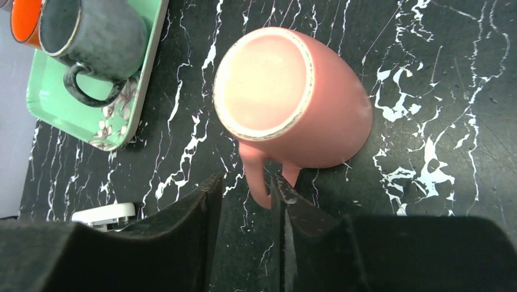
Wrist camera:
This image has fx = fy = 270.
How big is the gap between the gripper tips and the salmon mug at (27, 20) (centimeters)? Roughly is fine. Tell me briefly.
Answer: The salmon mug at (27, 20) is 39 cm away.
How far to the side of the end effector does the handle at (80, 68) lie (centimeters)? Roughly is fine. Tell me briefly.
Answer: 18 cm left or so.
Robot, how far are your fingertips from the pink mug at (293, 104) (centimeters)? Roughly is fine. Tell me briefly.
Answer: It's 5 cm.
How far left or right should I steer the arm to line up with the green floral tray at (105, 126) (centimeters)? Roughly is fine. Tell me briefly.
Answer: Best guess: 20 cm left.
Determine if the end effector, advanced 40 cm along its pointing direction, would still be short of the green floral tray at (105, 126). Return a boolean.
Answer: false
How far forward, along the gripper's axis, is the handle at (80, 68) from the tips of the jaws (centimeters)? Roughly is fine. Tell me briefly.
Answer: About 16 cm, forward only.
